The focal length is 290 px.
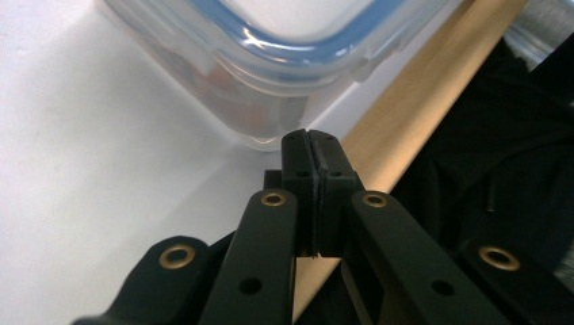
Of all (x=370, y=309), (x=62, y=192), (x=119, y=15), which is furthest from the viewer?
(x=119, y=15)

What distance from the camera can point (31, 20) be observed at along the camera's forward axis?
12.3cm

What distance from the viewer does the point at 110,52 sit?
124 millimetres

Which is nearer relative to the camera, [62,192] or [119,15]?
[62,192]

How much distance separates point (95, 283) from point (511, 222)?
0.229m

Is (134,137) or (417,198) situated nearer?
(134,137)

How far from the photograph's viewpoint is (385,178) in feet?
0.474

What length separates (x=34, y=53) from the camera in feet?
0.390

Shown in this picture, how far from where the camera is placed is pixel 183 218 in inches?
4.26

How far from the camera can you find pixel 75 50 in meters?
0.122

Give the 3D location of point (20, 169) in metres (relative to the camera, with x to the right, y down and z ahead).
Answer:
(-0.095, 0.003, 0.105)

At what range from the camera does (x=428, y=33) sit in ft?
0.564

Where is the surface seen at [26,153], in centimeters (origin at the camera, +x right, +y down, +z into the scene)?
(-9.5, -0.3, 10.7)

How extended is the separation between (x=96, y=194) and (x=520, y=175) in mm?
259

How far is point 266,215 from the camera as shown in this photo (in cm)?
7.3

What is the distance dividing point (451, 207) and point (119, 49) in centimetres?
22.2

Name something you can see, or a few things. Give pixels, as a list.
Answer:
- clear blue-rimmed container (271, 61)
